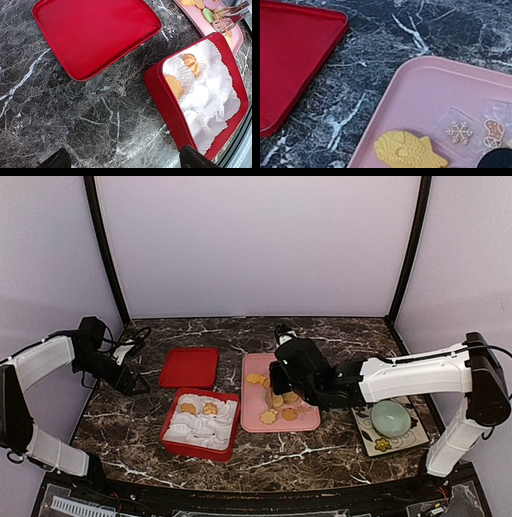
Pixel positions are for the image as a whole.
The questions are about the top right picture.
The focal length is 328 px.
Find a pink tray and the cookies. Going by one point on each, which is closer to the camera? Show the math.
Pink tray: pixel (425, 89), depth ≈ 32.6 cm
Cookies: pixel (406, 152), depth ≈ 26.9 cm
Compare the depths: 26.9 < 32.6
Answer: cookies
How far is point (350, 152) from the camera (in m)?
0.29
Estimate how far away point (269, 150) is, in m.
0.29
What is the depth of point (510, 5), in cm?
41.1
